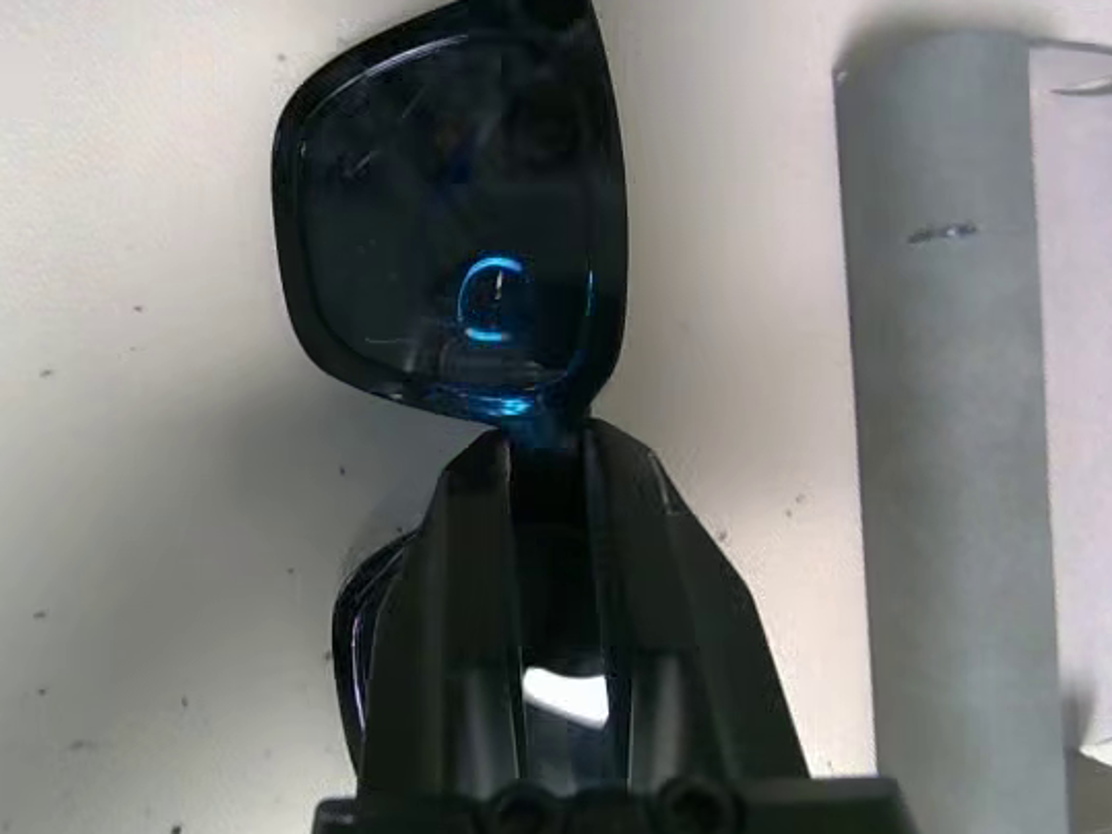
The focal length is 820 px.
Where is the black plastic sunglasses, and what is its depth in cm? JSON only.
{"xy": [450, 230], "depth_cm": 12.0}
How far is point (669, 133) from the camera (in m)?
0.153
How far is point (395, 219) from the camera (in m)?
0.121
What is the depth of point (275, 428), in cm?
14.0
